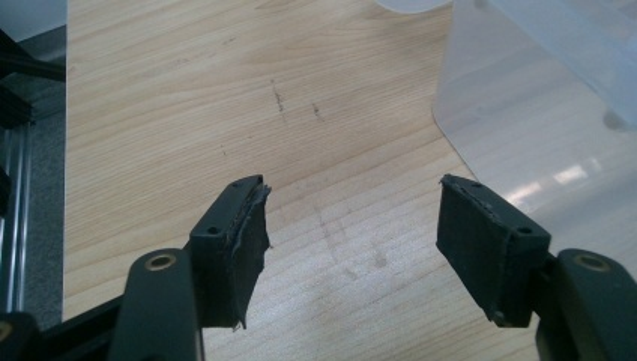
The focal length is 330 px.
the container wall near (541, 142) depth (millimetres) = 120
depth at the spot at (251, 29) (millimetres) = 251
